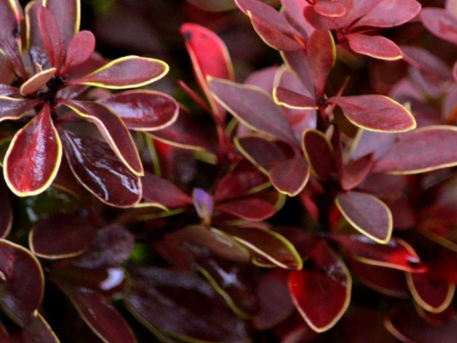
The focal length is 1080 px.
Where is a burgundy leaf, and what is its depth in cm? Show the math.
Location: (184, 308)
Edge pixels: (132, 281), (249, 340)
Size in pixels = √((249 − 132)² + (340 − 281)²) = 131 px
True size ≈ 2.9 cm
Depth = focal length × true size / size in pixels = 1080 × 2.9 / 131 = 23.9 cm
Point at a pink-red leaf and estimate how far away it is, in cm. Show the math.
Location: (33, 155)
Edge pixels: (21, 196), (49, 104)
Size in pixels = √((49 − 21)² + (196 − 104)²) = 96 px
True size ≈ 1.7 cm
Depth = focal length × true size / size in pixels = 1080 × 1.7 / 96 = 19.1 cm
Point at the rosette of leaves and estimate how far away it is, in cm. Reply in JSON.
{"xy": [54, 92], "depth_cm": 20.3}
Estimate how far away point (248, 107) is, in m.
0.223
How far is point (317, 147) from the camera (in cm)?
21.5
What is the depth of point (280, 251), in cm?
21.7
